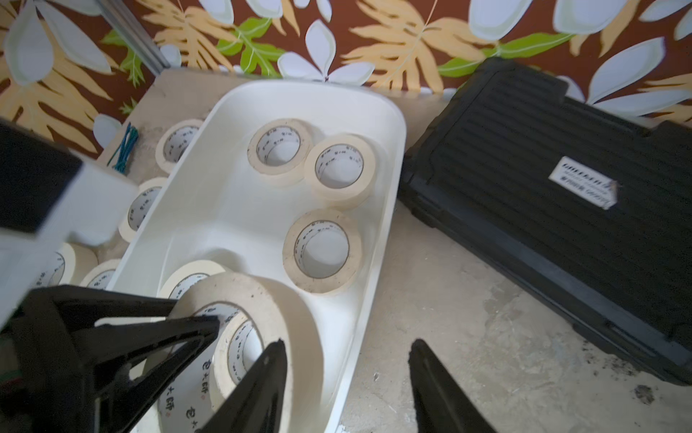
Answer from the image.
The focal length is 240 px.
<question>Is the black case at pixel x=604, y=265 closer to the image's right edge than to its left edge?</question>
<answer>yes</answer>
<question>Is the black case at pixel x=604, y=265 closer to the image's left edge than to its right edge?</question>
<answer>no</answer>
